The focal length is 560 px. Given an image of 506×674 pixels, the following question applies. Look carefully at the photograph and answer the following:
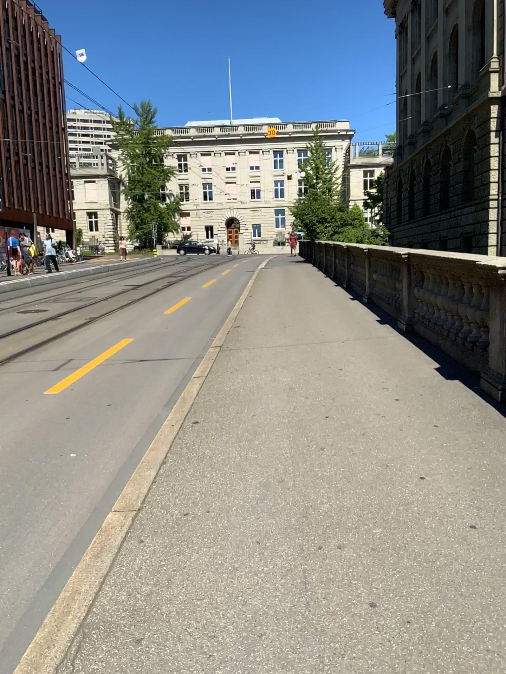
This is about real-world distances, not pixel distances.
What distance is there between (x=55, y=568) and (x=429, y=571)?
1639 mm

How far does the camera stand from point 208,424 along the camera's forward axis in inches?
165

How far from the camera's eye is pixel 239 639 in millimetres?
1966

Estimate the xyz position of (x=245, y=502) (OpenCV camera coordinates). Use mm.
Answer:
(-47, 882, 2953)

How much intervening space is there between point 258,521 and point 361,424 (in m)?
1.42

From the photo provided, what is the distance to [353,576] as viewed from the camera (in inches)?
89.5

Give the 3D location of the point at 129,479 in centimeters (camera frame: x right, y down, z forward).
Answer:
(-74, 86, 335)

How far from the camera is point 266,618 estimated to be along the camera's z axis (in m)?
2.06

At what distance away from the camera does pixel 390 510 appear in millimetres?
2773

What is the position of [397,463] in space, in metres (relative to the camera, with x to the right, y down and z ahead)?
(0.84, 0.75, 3.30)

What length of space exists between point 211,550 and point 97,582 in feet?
1.63

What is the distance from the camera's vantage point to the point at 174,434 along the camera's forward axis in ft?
13.4

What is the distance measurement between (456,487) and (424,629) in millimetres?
1139

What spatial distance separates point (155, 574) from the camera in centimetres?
237

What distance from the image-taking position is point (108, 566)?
8.10 ft

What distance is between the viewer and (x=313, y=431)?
3.87 m

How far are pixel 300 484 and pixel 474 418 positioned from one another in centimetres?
155
